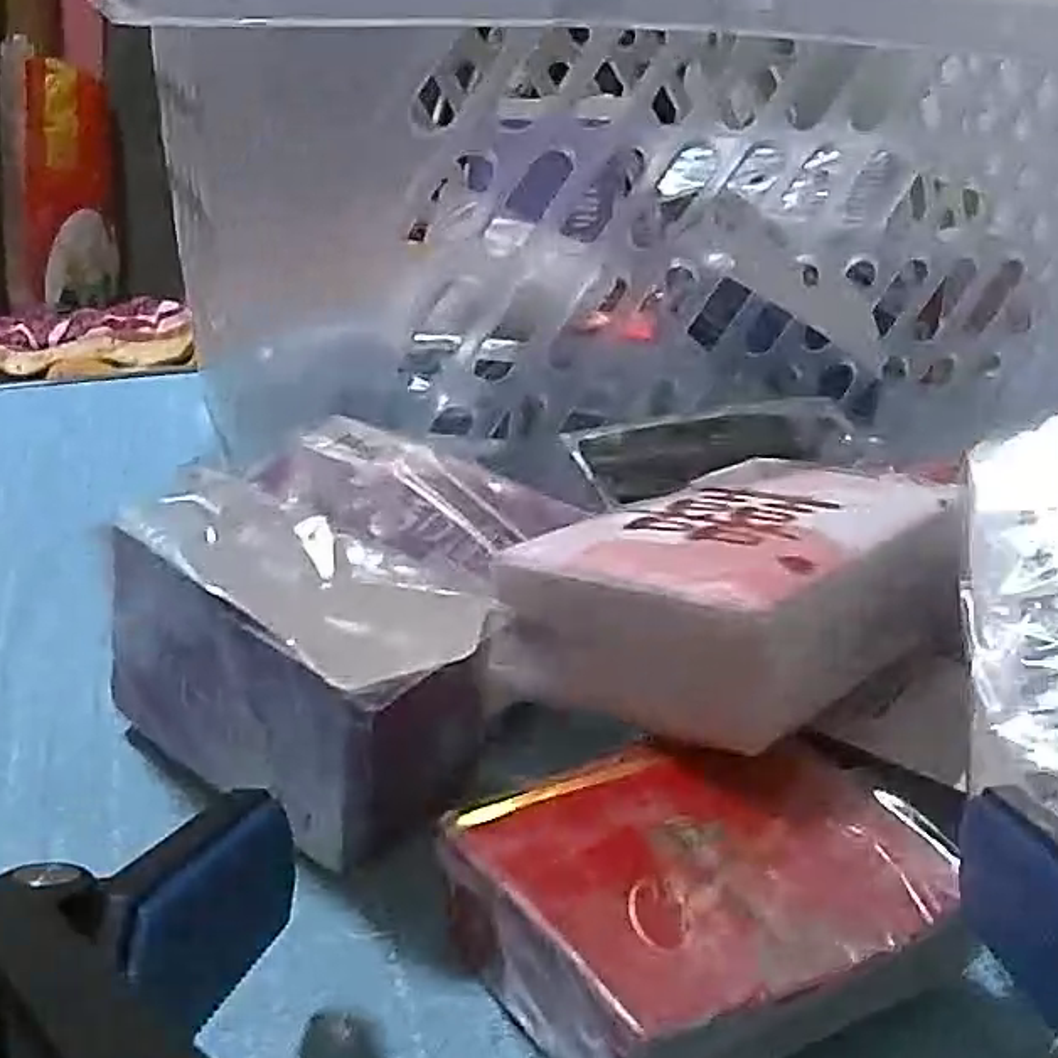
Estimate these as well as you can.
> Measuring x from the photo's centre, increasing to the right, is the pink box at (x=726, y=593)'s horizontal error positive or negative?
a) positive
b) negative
a
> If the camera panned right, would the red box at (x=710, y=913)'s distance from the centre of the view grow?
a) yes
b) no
b
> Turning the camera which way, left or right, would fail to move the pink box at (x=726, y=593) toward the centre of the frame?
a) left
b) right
a
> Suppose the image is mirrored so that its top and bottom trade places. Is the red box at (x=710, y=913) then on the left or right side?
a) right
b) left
a
